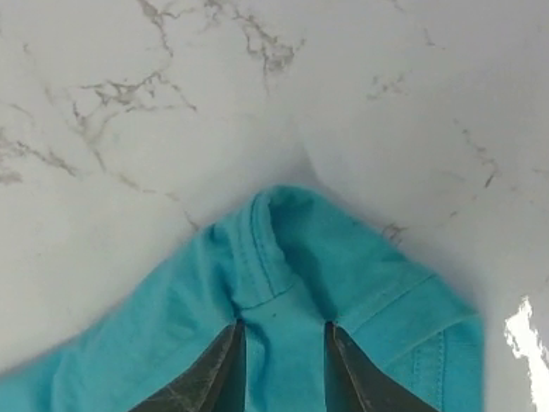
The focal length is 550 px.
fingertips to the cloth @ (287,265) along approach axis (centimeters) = 3.7
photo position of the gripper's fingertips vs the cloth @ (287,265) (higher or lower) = lower
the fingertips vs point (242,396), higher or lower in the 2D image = higher
